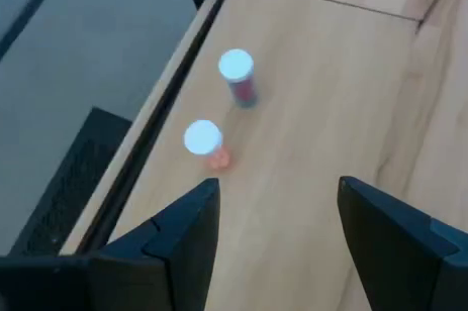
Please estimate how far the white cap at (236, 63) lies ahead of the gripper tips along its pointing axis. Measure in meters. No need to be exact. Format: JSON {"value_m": 0.16}
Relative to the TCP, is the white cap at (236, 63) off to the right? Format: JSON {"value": false}
